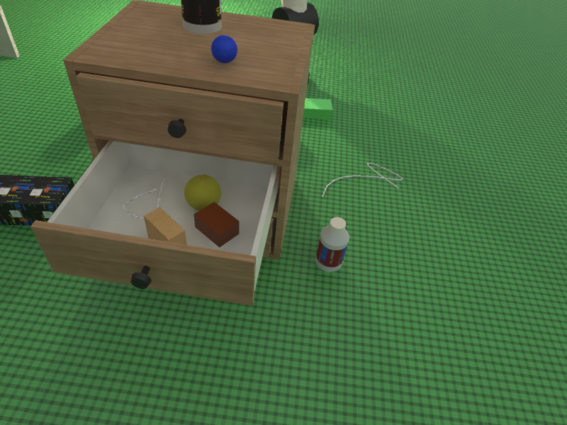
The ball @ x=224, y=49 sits 25 inches from the camera.
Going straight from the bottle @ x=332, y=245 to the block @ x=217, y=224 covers 9 inches.
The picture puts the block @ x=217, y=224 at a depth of 28 inches.
